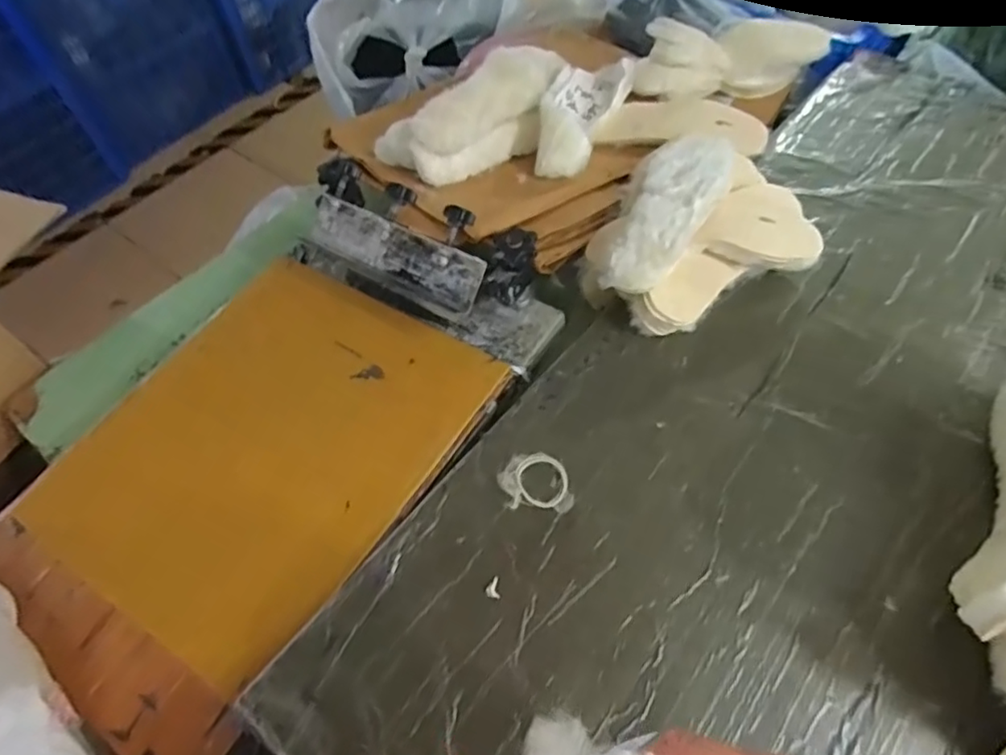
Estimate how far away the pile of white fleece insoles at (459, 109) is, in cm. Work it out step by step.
Edge pixels: (391, 166), (549, 50)
Real size ~ 25.8 cm
Apparent size = sqrt((549 - 391)**2 + (166 - 50)**2) = 196 px
Focal length ~ 610 px
Depth = focal length * real size / apparent size = 610 * 25.8 / 196 = 80.3 cm
